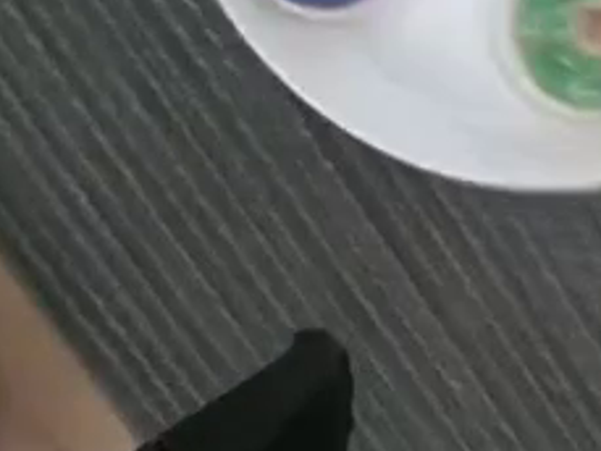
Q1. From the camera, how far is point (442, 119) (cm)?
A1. 22.2 cm

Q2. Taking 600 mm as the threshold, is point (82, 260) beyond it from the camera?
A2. No

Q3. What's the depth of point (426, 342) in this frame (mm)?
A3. 249 mm

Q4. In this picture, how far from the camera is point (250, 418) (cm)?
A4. 8.3 cm

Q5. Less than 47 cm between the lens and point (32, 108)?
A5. Yes

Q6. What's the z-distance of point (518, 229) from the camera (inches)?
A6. 9.5 in

